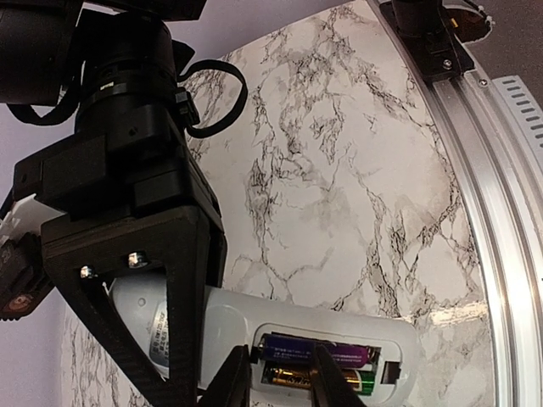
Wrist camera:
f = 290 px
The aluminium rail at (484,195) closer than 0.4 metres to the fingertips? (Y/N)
Y
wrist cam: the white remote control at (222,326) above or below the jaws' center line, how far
0.004 metres up
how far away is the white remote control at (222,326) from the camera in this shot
~0.101 metres
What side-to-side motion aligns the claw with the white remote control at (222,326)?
0.022 metres to the left
